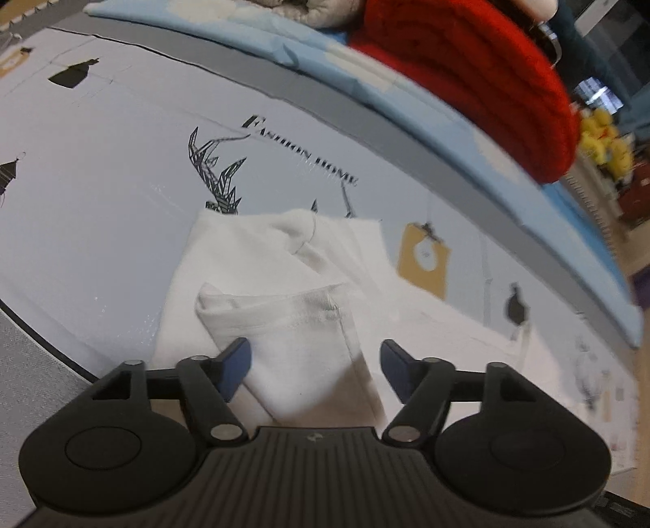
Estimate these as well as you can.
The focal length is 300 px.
**Question:** Tell me the distance between the point at column 399, row 336 and the point at column 271, row 165. In cm, please. Just the number.
**Answer:** 18

**Question:** For the point at column 271, row 165 and the point at column 302, row 316, which is farther from the camera?
**Answer:** point at column 271, row 165

**Question:** Compute the depth of the point at column 401, row 91 in camera coordinates. In cm, please. Just the number.
**Answer:** 42

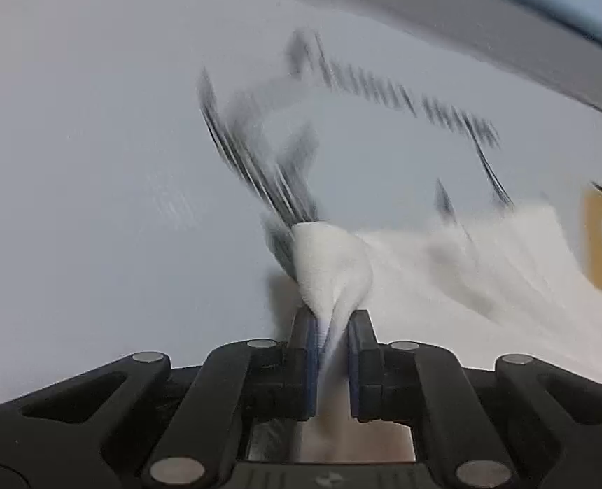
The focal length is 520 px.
**Question:** Tell me the distance between the point at column 336, row 470 and the point at column 400, row 155. In cm, please. Just the number.
**Answer:** 21

**Question:** For the point at column 563, row 321 and the point at column 35, row 311, which is farther from the camera?
**Answer:** point at column 563, row 321

**Question:** Compute the depth of the point at column 340, row 119 in camera coordinates. In cm, please. Just the number.
**Answer:** 26

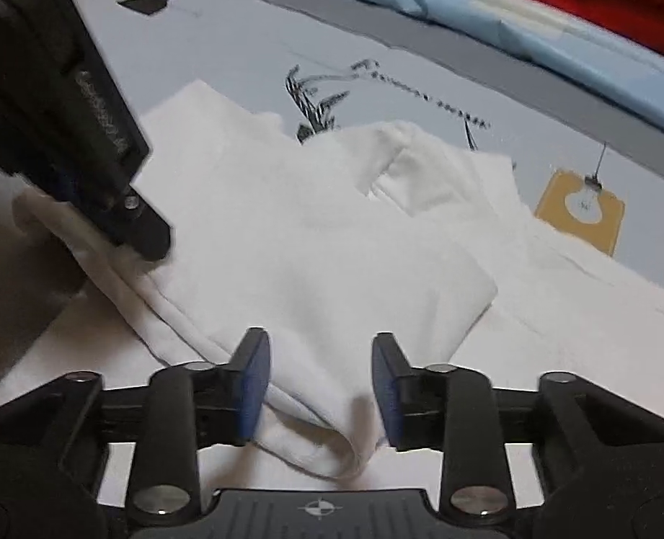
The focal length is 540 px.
**Question:** Tell me the distance between the point at column 649, row 300 and the point at column 266, row 442. In cm, please. Just the number.
**Answer:** 25

**Question:** For the point at column 649, row 300 and the point at column 207, row 29, which is farther from the camera?
**Answer:** point at column 207, row 29

**Question:** Compute the depth of the point at column 266, row 442 in camera coordinates. In cm, please. Just the number.
**Answer:** 20

